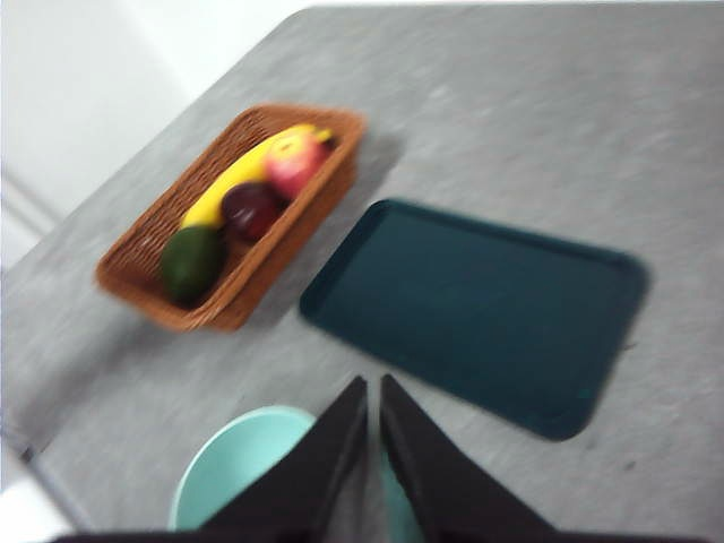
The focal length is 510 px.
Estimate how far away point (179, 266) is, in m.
0.51
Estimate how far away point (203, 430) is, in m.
0.44
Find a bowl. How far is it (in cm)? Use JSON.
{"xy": [231, 471], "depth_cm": 37.6}
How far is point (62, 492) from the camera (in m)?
0.45
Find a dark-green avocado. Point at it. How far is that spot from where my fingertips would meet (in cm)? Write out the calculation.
Where the fingertips would meet: pixel (375, 392), depth ≈ 12.3 cm
Dark-green avocado: pixel (190, 261), depth ≈ 50.9 cm
Ahead = object depth - fingertip depth = 50.9 - 12.3 = 38.6 cm
Right of the fingertips ≈ -18.1 cm
Down from the fingertips ≈ -3.8 cm
Distance = sqrt(ahead^2 + right^2 + down^2) = sqrt(38.6^2 + (-18.1)^2 + (-3.8)^2) = 42.8 cm
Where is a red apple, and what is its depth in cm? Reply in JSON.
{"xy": [293, 166], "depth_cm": 51.8}
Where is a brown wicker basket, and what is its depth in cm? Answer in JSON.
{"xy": [148, 242], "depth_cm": 56.9}
